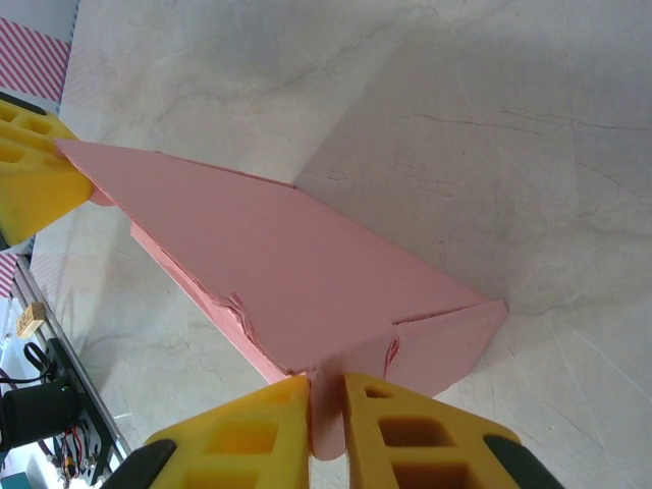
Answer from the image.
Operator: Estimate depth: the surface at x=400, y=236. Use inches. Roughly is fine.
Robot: 9 inches
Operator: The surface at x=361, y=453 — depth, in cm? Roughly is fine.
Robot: 6 centimetres
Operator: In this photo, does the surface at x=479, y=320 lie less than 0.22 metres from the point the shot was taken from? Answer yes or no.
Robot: yes
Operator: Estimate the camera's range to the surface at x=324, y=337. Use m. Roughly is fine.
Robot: 0.09 metres
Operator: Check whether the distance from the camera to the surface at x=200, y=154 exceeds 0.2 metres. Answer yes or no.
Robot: yes
